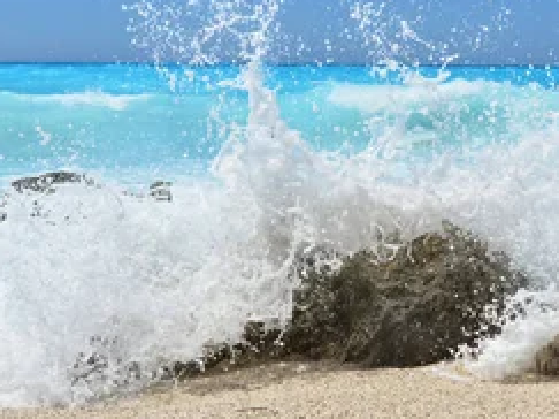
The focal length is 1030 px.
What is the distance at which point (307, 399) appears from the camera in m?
3.40

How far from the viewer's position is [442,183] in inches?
193

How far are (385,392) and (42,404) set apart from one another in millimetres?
1395

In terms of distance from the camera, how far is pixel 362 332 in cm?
435

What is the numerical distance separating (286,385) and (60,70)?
163ft

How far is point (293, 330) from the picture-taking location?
4.51m

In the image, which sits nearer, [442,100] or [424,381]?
[424,381]

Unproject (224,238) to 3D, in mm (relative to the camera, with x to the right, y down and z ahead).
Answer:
(-250, 136, 4821)

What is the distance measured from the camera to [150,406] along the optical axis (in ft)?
12.5

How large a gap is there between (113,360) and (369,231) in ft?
4.23

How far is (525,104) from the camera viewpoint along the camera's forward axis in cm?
2155

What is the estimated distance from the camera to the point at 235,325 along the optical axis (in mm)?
4480

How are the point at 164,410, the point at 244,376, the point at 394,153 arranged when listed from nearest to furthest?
the point at 164,410 → the point at 244,376 → the point at 394,153

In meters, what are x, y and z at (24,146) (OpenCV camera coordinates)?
(-4.58, -1.12, 19.41)

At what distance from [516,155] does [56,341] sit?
2282 mm

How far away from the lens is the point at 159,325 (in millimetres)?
4432

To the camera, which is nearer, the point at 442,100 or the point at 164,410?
the point at 164,410

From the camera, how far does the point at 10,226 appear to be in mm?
5217

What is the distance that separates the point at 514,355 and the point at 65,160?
604 inches

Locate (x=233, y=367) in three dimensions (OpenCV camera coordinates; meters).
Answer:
(-0.19, 0.67, 4.37)

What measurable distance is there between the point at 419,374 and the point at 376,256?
0.78m

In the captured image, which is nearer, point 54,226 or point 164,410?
point 164,410

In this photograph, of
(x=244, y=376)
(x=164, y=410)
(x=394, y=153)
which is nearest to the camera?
(x=164, y=410)
